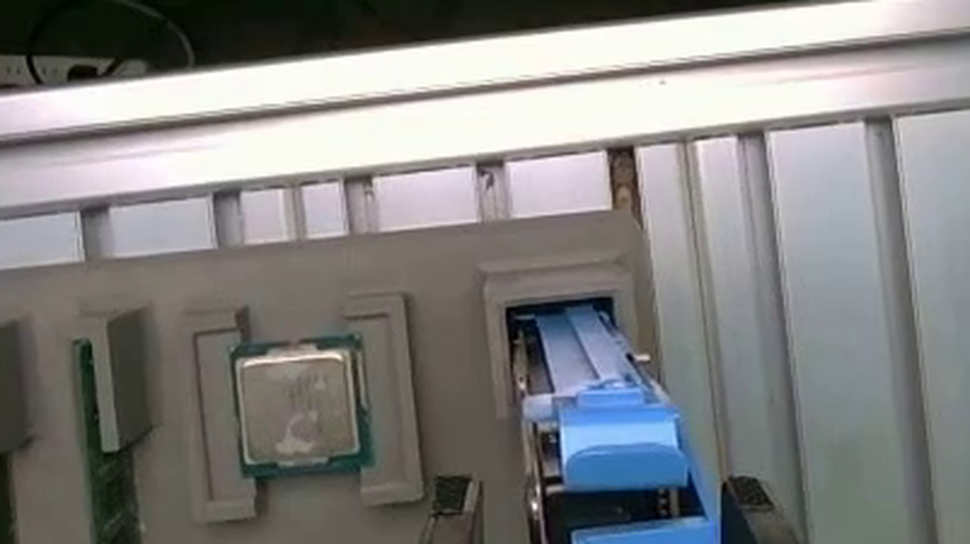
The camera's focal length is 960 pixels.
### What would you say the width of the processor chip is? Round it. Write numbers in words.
Four centimetres.

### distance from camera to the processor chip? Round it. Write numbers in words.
Twenty-seven centimetres.

